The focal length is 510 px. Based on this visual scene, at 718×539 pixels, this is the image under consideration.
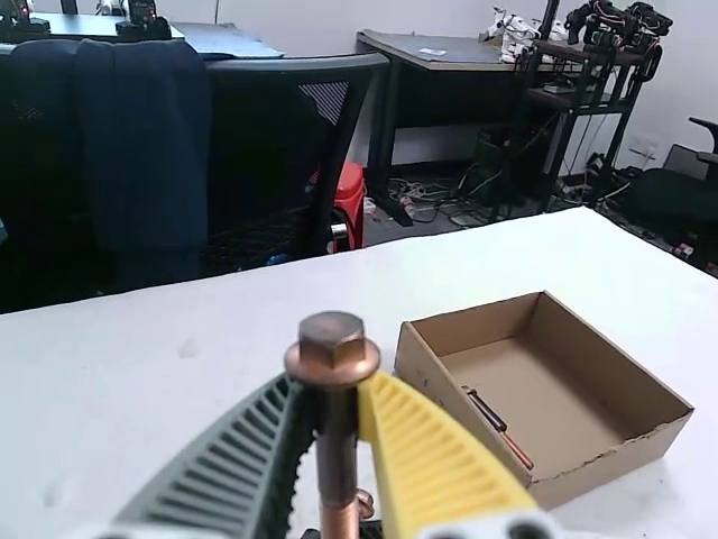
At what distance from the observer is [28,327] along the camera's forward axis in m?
0.481

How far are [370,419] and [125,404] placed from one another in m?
0.369

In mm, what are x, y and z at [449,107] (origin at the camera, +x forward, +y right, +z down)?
(2631, 457, -860)

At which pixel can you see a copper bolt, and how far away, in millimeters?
[332, 341], 109 millimeters

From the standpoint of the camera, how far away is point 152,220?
645 millimetres

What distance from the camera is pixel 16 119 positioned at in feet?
1.992

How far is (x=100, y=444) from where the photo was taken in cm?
37.8

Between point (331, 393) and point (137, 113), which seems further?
point (137, 113)

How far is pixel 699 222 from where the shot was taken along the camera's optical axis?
1807 mm

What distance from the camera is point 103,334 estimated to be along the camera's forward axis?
1.573 ft

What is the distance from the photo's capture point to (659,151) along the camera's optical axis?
8.785ft

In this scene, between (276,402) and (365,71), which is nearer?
(276,402)

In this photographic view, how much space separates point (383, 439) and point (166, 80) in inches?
22.91

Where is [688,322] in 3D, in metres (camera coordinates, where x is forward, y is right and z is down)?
(0.610, 0.393, 0.060)

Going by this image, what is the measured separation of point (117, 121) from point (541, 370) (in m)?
0.535

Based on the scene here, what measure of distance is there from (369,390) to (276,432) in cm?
2.2

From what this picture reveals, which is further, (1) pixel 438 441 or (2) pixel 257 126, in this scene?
(2) pixel 257 126

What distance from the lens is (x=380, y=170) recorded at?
2.574m
